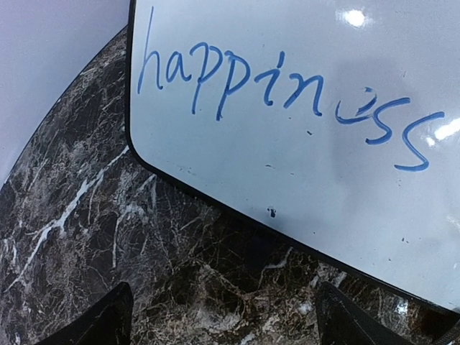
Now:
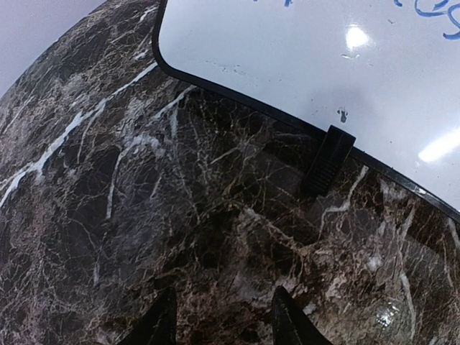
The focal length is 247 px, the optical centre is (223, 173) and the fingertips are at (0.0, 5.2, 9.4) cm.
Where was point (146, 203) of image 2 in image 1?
[138, 257]
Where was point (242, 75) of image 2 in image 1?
[194, 175]
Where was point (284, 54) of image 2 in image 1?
[221, 161]
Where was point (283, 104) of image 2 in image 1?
[226, 200]
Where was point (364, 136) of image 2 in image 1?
[289, 228]
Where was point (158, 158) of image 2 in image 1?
[144, 224]
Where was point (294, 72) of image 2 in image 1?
[230, 177]
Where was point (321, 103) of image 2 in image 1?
[254, 202]
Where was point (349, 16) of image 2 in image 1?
[271, 129]
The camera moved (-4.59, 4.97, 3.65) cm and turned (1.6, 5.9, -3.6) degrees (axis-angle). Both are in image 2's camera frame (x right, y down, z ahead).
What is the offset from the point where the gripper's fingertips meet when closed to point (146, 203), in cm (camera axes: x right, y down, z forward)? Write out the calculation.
Match in image 1: (138, 257)
Lens distortion: too large to triangulate
Depth by eye ~ 13.1 cm
Right of the camera = (x - centre x) * depth / focal length = (146 - 223) * 13.1 / 247 = -4.1 cm
Down from the camera = (y - centre y) * depth / focal length = (203 - 173) * 13.1 / 247 = 1.6 cm
Offset = (right, down, depth) - fingertips = (-4.1, 1.6, 13.1) - (0.0, 5.2, 9.4) = (-4.1, -3.6, 3.7) cm
Would closing now pinch that exact spot? no
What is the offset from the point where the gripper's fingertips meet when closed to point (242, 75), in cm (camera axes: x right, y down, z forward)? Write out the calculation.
Match in image 1: (194, 175)
Lens distortion: small
With the camera's turn undone = (194, 175) rotated by (-1.6, -5.9, 3.6) degrees = (168, 179)
Disparity in y = 179 - 75 = 104 px
Pixels from centre = 179 - 173 = 6 px
Depth = (focal length * move down - pixels from centre * move ahead) / disparity = (247 * 4.97 - 6 * 3.65) / 104 = (1227.59 - 21.9) / 104 = 1205.69 / 104 = 11.6 cm
Right of the camera ~ 0.9 cm
Down from the camera ~ -4.9 cm
Offset = (right, down, depth) - fingertips = (0.9, -4.9, 11.6) - (0.0, 5.2, 9.4) = (0.9, -10.1, 2.2) cm
Would closing now pinch that exact spot? no
